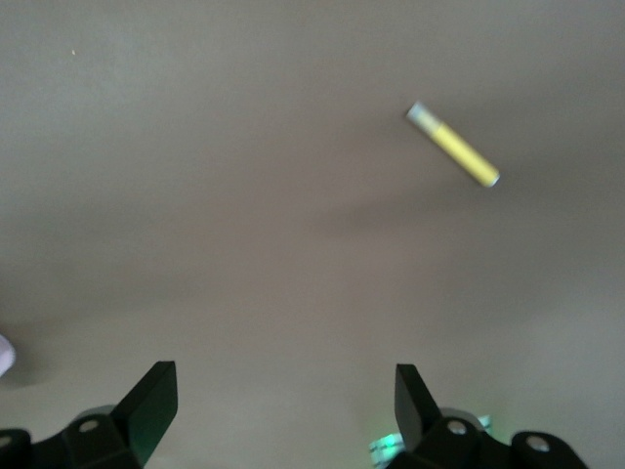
Judging from the image, how far is point [222, 252] from the yellow pen at [454, 147]?
Answer:
approx 300 millimeters
The yellow pen at [454, 147]: less than 1000 millimeters from camera?
Answer:
Yes
Tell me how much more distant point [85, 405] is than point [351, 102].
Answer:
152 millimeters more distance.
Checking: how far is point [7, 294] from point [351, 102]?
Answer:
I'd say 490 millimeters.
Along the viewing direction, how far away is point [293, 184]?
Answer:
It's about 437 millimeters away.
